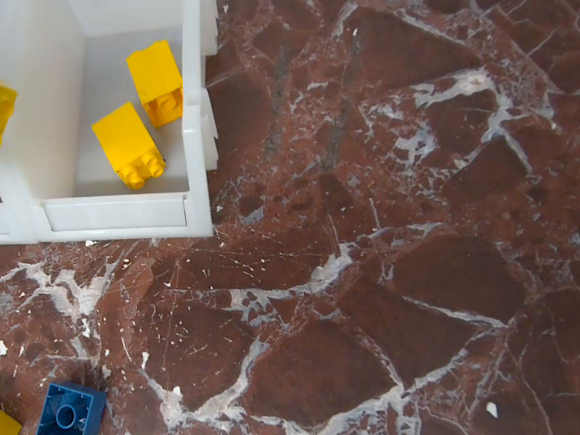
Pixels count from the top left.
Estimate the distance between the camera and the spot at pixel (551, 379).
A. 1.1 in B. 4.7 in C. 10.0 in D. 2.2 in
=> C. 10.0 in
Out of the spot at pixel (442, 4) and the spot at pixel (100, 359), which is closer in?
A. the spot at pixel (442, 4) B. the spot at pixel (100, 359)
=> B. the spot at pixel (100, 359)
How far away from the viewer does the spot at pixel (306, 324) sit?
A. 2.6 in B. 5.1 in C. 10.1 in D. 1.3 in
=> C. 10.1 in
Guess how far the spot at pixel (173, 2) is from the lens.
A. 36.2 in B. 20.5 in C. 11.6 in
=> C. 11.6 in
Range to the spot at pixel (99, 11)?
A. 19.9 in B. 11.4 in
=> B. 11.4 in
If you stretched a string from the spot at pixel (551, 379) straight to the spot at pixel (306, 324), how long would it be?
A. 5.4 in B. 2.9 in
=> A. 5.4 in
